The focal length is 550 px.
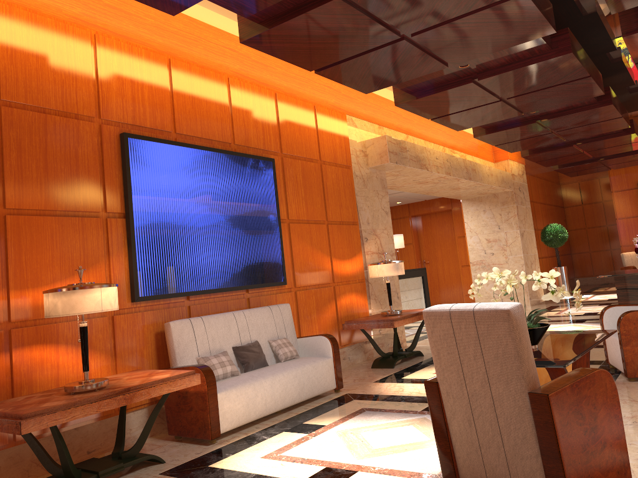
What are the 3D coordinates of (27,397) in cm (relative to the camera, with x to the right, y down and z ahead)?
(-188, 116, 356)

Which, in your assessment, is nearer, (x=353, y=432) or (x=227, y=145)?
(x=353, y=432)

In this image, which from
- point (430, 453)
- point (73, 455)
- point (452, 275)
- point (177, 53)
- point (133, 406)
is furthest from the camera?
point (452, 275)

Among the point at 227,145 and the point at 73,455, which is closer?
the point at 73,455

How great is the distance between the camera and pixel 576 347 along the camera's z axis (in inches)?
153

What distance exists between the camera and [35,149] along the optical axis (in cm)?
415

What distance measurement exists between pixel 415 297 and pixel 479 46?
780 centimetres

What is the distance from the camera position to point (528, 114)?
8.72 metres

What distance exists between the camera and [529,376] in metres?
2.45

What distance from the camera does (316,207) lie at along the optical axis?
6.98m

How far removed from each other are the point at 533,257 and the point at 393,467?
37.6 feet

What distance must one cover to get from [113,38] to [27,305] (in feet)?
7.98

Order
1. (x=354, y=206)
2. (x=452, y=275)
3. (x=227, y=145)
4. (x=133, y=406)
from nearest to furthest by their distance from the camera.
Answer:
(x=133, y=406), (x=227, y=145), (x=354, y=206), (x=452, y=275)

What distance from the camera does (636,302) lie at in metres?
8.42

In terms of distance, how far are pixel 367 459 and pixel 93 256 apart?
2591mm

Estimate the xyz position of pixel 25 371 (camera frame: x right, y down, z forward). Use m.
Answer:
(-2.04, 1.08, 3.84)

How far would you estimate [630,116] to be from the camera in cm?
1305

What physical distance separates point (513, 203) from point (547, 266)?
12.5 ft

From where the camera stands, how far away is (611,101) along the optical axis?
831 centimetres

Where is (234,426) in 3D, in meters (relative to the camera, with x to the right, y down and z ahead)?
(-0.67, 1.66, 4.36)

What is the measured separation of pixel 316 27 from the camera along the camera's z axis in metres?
4.71

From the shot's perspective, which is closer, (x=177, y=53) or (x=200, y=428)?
(x=200, y=428)

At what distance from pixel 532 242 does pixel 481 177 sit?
344 centimetres
